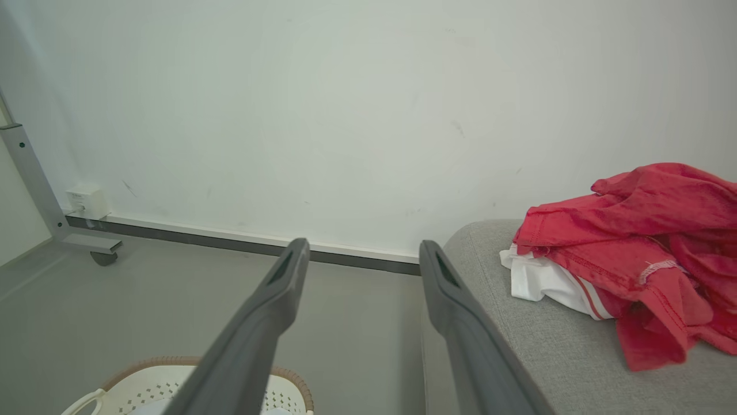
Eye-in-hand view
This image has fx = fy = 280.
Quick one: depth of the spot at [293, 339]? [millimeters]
619 millimeters
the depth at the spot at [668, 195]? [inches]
9 inches
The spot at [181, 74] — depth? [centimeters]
62 centimeters
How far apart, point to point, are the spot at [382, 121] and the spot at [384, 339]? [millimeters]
491 millimeters
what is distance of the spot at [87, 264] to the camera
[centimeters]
76 centimeters
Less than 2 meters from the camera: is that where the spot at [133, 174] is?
yes
